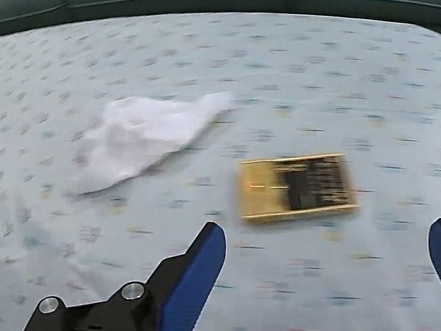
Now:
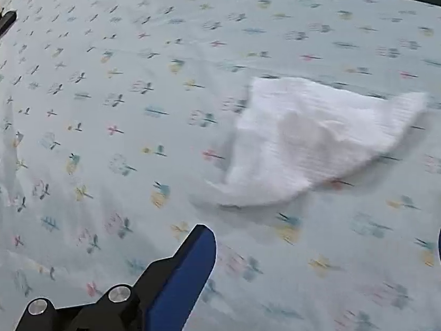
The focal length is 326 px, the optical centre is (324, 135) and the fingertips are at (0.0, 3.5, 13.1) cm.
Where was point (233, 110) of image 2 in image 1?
[95, 127]
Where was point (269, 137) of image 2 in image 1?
[102, 143]
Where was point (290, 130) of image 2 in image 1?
[117, 135]
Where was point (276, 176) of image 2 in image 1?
[106, 170]
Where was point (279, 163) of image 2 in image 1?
[110, 160]
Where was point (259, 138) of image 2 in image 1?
[97, 143]
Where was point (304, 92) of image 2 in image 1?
[132, 106]
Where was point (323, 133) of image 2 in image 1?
[132, 135]
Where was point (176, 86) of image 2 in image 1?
[62, 114]
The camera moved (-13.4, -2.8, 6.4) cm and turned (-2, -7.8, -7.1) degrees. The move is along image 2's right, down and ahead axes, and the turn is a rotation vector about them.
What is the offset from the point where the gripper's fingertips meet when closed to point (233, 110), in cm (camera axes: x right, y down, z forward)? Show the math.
Match in image 1: (95, 127)
Lens distortion: too large to triangulate
Depth by eye ~ 26.3 cm
Right of the camera ~ -7.5 cm
Down from the camera ~ -2.1 cm
From the fingertips = (right, down, depth) - fingertips = (-7.5, -2.1, 26.3) - (0.0, 3.5, 13.1) = (-7.5, -5.6, 13.2) cm
Between the fingers? no
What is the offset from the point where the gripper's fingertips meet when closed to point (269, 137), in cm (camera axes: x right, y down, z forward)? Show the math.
Match in image 1: (102, 143)
Lens distortion: too large to triangulate
Depth by eye ~ 21.2 cm
Right of the camera = (x - centre x) * depth / focal length = (269 - 324) * 21.2 / 326 = -3.6 cm
Down from the camera = (y - centre y) * depth / focal length = (137 - 135) * 21.2 / 326 = 0.1 cm
From the fingertips = (right, down, depth) - fingertips = (-3.6, 0.1, 21.2) - (0.0, 3.5, 13.1) = (-3.6, -3.4, 8.1) cm
Between the fingers? no
